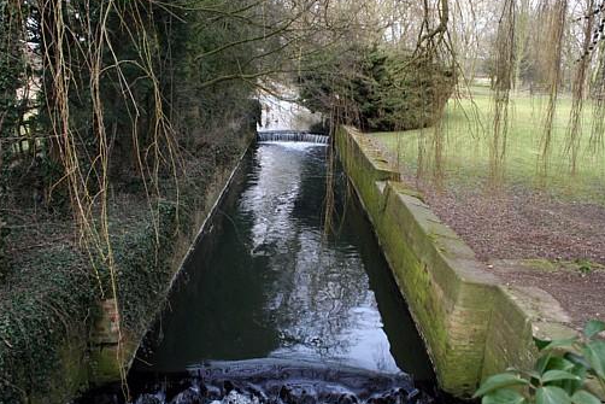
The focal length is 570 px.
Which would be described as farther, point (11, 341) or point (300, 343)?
point (300, 343)

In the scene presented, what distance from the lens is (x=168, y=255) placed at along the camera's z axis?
24.0 feet

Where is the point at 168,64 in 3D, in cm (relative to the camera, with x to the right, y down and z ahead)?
(-184, -188, 771)

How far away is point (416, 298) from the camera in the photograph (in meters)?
7.12

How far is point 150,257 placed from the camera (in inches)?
248

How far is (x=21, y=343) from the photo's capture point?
3.93m

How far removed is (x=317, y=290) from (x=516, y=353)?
12.3 feet

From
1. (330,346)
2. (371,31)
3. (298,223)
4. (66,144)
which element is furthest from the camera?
(298,223)

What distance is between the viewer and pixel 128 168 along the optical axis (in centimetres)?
855

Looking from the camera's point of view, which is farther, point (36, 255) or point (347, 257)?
point (347, 257)

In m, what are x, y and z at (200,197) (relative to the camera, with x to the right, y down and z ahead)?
(-1.74, -0.08, 9.66)

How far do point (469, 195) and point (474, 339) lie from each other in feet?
15.0

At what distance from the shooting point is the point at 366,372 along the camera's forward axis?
5834mm

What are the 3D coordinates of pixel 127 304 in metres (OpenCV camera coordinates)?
(-1.73, 1.01, 5.56)

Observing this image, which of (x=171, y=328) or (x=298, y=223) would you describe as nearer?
(x=171, y=328)

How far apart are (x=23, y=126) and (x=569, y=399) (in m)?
5.71

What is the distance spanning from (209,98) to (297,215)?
118 inches

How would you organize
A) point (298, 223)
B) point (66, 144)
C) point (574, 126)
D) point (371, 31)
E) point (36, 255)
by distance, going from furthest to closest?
point (298, 223)
point (371, 31)
point (36, 255)
point (574, 126)
point (66, 144)

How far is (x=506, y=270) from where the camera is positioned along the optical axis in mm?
5926

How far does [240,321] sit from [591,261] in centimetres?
415

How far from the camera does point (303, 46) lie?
8.81 m

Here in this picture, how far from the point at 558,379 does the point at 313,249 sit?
7.53 m

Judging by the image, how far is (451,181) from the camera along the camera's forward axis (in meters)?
10.5
